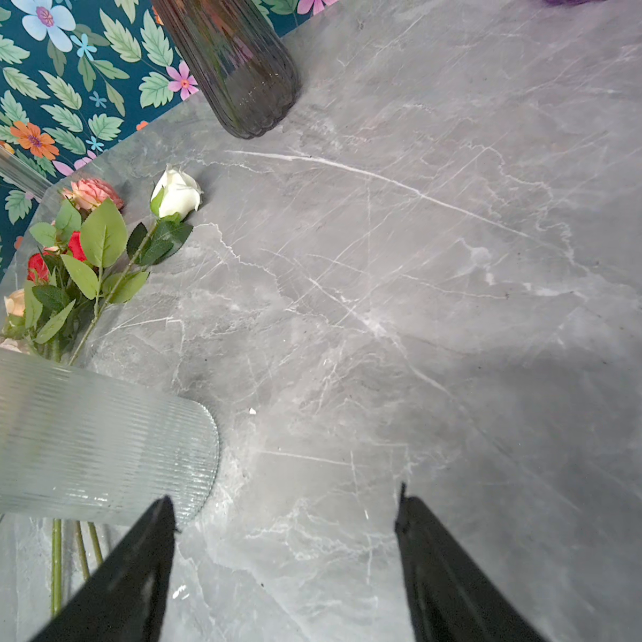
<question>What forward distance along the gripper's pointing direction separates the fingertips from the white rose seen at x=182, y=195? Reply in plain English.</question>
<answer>It's 340mm.</answer>
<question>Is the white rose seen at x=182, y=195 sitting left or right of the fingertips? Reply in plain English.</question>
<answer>left</answer>
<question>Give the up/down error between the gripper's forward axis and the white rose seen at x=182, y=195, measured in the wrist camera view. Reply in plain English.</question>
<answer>17mm up.</answer>
